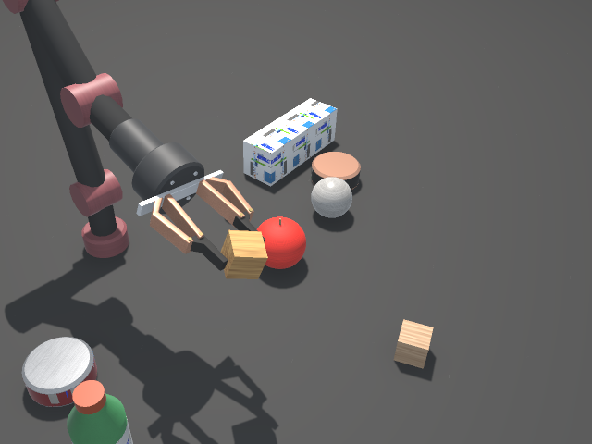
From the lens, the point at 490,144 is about 1.205 m away.
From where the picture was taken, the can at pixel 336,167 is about 1.067 m away.
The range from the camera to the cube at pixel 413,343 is 0.775 m.
